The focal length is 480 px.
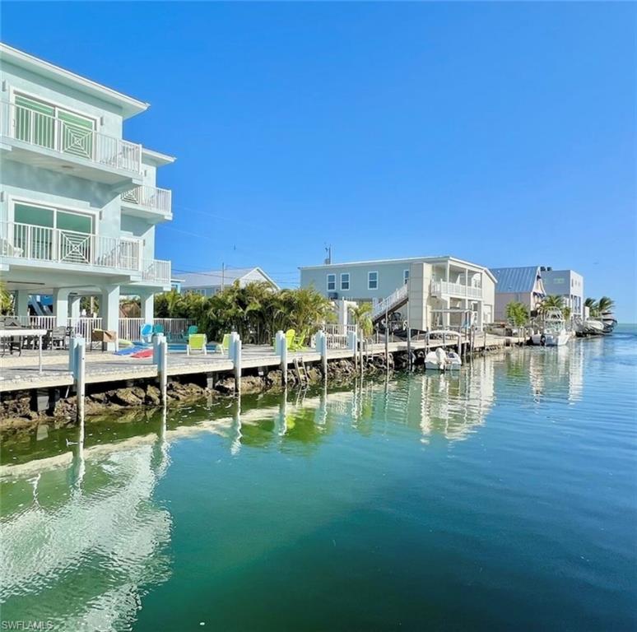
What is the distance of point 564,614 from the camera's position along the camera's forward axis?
5176mm

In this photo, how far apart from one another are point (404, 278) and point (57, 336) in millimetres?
29804

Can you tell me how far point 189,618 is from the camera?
5016 millimetres

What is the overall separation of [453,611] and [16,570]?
17.0 ft

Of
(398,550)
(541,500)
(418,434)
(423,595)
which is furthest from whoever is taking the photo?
(418,434)

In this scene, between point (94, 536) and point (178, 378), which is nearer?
point (94, 536)

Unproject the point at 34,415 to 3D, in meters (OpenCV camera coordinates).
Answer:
(-7.52, 2.65, 12.66)

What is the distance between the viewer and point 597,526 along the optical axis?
7.29m

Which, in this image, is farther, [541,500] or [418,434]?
[418,434]

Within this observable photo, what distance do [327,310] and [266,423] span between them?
48.3 feet

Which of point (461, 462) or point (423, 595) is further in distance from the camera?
point (461, 462)

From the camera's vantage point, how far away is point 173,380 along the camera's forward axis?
16875 millimetres

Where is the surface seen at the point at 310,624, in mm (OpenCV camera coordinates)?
(-81, 3186, 4934)

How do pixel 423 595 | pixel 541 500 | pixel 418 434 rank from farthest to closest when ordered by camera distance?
pixel 418 434 → pixel 541 500 → pixel 423 595

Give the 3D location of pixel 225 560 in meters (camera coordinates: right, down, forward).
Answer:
(-1.20, 3.16, 6.15)

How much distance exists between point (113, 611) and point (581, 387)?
76.6ft

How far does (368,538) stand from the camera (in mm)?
6781

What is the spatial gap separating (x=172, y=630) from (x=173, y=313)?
29.7 metres

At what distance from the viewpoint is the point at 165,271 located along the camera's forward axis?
23781 mm

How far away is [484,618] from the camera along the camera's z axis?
5066 mm

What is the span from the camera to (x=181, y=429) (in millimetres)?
13117

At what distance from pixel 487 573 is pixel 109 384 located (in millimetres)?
12659

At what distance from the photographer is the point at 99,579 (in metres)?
5.67
